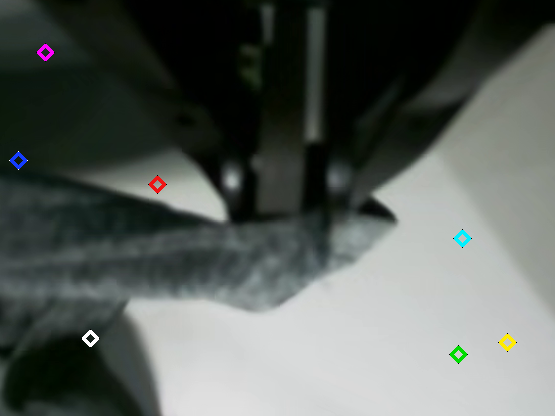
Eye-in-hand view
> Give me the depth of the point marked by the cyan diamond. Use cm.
26.5 cm.
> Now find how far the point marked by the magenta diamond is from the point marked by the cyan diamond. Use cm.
21.2 cm.
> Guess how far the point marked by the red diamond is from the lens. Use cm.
25.6 cm.
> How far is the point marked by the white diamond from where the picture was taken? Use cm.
25.5 cm.
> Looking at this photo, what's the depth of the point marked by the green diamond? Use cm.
26.6 cm.
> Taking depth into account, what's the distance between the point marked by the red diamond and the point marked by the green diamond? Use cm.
16.3 cm.
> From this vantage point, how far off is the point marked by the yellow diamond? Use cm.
26.7 cm.
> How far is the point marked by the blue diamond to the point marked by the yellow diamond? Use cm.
24.2 cm.
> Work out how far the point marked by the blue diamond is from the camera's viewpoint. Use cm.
25.2 cm.
